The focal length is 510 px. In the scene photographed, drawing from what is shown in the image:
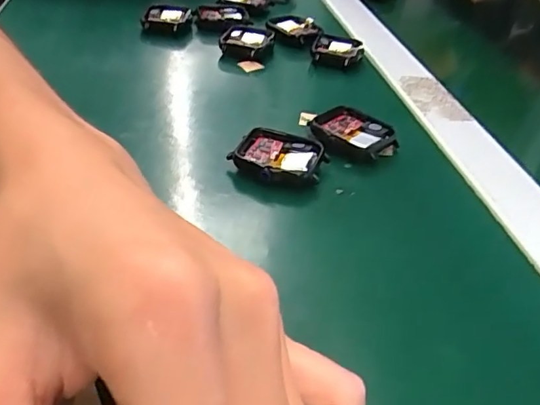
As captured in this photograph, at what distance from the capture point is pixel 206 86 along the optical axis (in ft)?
1.225

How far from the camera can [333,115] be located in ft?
0.999

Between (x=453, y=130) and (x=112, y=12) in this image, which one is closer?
(x=453, y=130)

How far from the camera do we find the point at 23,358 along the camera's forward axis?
0.115 meters

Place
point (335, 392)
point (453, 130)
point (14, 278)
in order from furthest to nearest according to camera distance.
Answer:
point (453, 130) → point (335, 392) → point (14, 278)

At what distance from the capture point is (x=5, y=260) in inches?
4.90

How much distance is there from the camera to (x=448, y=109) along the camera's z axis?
1.155 ft

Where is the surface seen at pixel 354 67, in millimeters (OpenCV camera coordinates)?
(64, -101, 381)

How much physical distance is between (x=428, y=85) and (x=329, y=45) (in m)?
0.083

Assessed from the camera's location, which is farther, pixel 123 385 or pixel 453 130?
pixel 453 130

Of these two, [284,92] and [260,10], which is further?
[260,10]

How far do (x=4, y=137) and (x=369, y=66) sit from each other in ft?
0.924

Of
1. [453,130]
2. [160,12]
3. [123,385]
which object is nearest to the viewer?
[123,385]

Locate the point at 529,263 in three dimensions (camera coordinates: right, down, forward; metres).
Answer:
(0.118, 0.028, 0.233)

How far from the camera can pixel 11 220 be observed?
0.134 metres

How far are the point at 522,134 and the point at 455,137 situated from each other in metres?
0.624

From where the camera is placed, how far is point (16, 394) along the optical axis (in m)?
0.111

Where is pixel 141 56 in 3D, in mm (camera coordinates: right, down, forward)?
(-95, -108, 372)

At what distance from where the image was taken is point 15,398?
0.111 metres

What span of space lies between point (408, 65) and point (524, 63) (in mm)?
1175

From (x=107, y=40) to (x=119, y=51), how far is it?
0.024 metres

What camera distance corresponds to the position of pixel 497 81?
4.978 ft

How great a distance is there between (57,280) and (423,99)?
0.297 m
